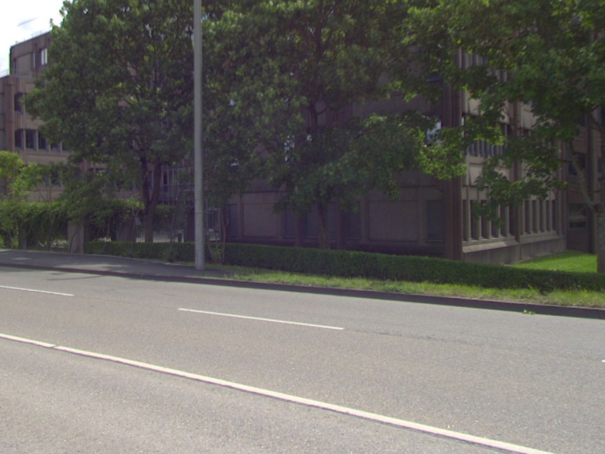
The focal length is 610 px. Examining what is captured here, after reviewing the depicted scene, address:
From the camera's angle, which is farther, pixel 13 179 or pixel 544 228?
pixel 544 228

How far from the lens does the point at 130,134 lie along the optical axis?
20.8 m

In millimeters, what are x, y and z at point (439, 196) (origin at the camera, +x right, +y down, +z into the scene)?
(5610, -1252, 26685)

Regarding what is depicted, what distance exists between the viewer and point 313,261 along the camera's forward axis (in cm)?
1972

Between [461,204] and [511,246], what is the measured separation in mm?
6261

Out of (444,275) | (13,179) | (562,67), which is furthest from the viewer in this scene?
(13,179)

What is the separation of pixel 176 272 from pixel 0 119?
39.0 metres

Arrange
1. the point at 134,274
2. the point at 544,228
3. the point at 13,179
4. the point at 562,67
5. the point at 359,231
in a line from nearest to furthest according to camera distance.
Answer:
the point at 562,67 → the point at 134,274 → the point at 13,179 → the point at 359,231 → the point at 544,228

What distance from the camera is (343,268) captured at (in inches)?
755

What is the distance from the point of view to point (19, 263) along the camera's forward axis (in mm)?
19205

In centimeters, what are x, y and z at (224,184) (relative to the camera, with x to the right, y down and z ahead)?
(-261, -138, 2035)

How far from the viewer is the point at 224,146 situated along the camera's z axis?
58.8ft

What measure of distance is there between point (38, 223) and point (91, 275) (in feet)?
42.0

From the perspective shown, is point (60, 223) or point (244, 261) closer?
point (244, 261)

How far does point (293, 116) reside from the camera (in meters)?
16.8

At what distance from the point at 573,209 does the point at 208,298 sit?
3706 centimetres

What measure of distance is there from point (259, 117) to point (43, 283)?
7.17 meters

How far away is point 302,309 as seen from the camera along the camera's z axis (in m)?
10.5

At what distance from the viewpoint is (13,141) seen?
47751mm

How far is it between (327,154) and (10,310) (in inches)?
459

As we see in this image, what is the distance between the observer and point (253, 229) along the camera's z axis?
32.6 m

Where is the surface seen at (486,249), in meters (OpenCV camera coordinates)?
(7.93, 0.93, 28.55)

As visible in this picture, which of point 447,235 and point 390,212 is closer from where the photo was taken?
point 447,235
